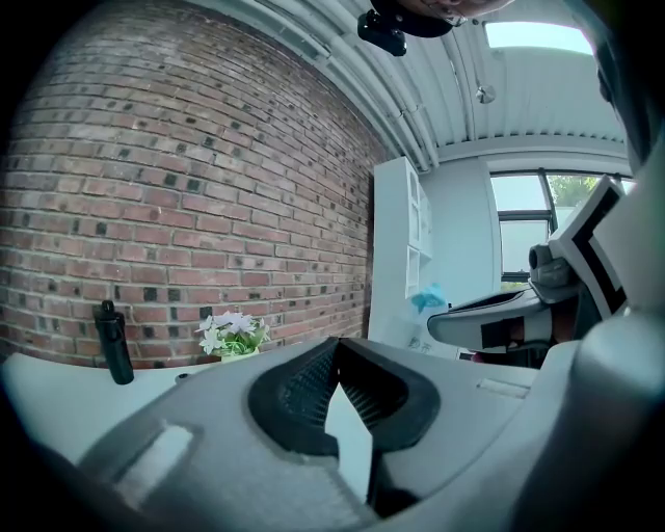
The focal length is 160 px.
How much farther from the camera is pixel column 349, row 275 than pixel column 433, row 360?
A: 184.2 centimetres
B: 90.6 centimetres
B: 90.6 centimetres
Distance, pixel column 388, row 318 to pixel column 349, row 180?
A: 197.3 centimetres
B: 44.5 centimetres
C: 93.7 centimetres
C: 93.7 centimetres
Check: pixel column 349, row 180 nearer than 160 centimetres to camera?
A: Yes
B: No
A: Yes
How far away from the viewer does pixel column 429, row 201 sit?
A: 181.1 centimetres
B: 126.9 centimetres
A: 181.1 centimetres
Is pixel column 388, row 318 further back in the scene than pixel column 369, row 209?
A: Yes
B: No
B: No
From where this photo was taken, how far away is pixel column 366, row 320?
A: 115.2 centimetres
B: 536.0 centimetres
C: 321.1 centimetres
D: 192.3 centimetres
A: 115.2 centimetres
